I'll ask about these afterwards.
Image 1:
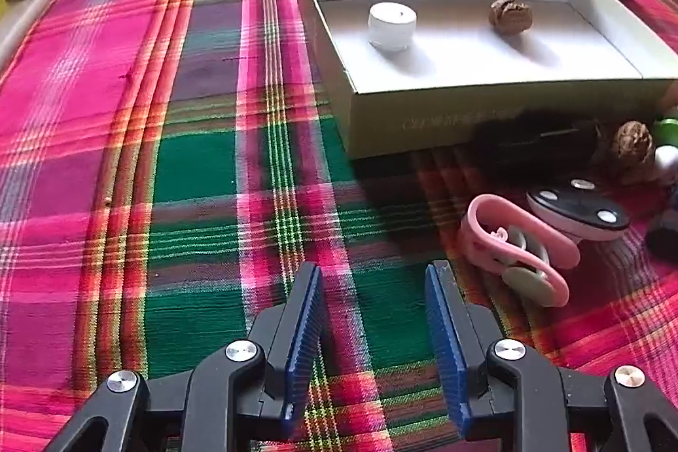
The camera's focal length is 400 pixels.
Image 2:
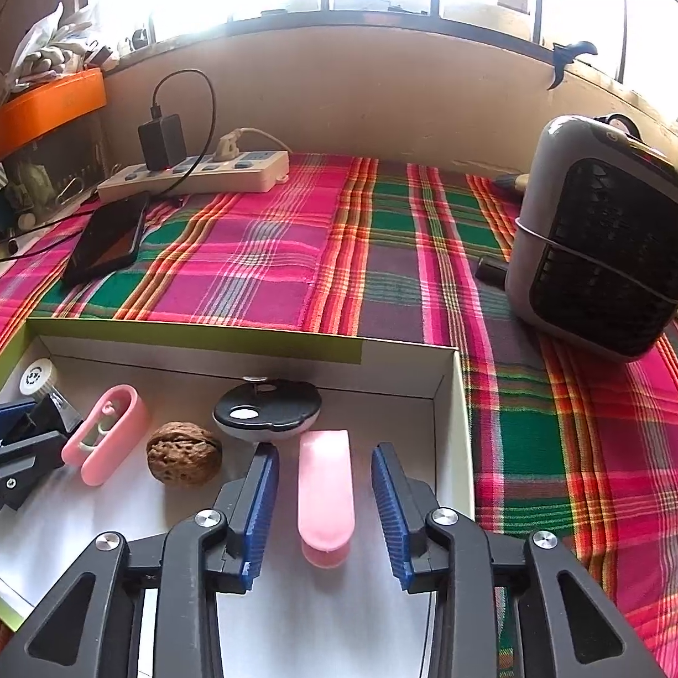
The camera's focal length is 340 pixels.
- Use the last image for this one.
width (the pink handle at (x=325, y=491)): 18 millimetres
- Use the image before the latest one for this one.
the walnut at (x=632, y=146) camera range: 163 millimetres
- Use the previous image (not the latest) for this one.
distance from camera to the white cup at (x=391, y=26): 211 millimetres
